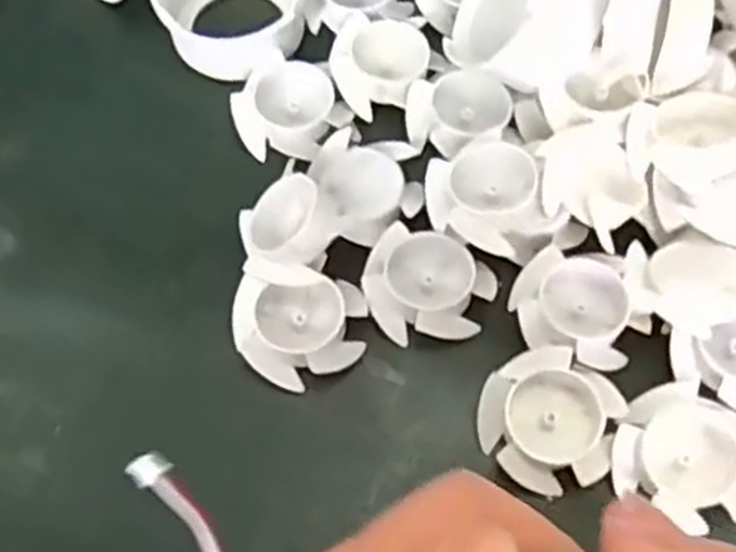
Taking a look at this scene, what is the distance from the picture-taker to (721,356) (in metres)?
0.276

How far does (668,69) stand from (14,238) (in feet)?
0.720

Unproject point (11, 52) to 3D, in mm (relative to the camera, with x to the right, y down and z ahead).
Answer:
(-132, -82, 334)

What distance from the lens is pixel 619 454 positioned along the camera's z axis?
0.257 metres

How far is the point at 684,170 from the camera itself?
27.6 centimetres

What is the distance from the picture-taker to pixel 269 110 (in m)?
0.314

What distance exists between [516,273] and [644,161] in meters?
0.053

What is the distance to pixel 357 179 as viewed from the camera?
299mm

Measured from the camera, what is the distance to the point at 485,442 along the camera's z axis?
0.265 metres

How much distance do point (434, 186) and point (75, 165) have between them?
0.128 metres

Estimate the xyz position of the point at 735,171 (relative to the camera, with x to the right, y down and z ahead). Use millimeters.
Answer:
(112, -31, 276)

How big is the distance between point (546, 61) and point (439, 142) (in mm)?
42

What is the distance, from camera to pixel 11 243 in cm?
29.6

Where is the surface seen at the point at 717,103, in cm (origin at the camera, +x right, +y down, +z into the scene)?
(10.9, -5.3, 28.3)

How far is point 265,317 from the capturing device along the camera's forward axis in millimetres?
285

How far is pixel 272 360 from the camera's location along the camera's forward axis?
0.879 feet
